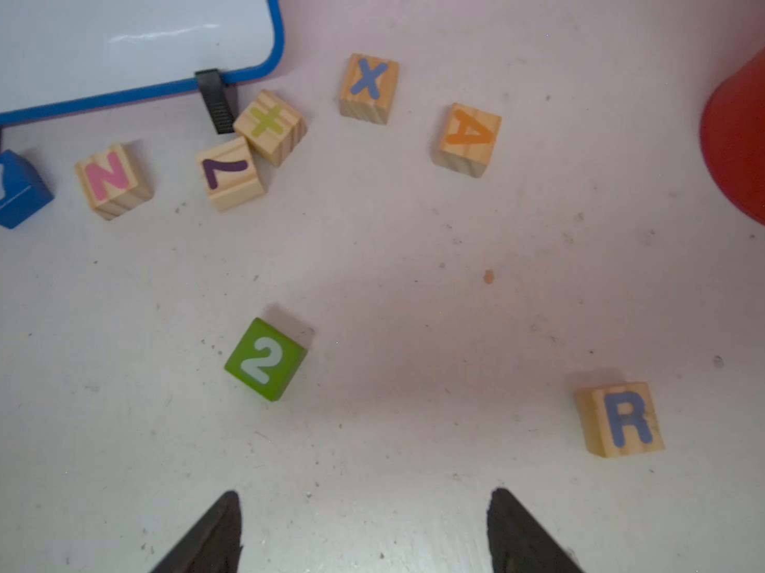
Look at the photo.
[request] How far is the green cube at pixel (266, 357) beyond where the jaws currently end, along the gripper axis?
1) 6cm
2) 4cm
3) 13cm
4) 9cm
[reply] 4) 9cm
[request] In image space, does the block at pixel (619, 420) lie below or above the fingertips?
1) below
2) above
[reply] 2) above
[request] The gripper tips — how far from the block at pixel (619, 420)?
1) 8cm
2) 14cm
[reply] 2) 14cm
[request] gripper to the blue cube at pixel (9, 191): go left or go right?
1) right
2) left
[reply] 2) left
